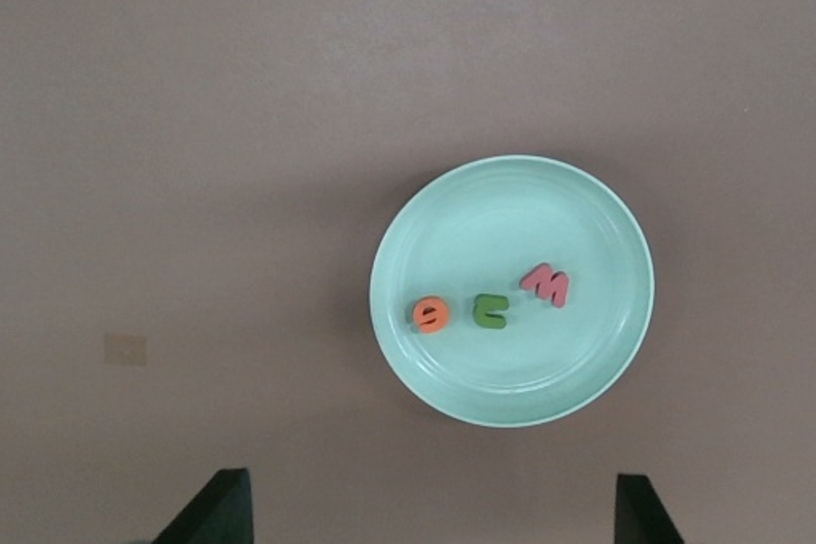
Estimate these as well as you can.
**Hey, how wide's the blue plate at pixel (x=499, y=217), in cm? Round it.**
20 cm

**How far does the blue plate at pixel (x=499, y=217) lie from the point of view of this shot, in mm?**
440 mm

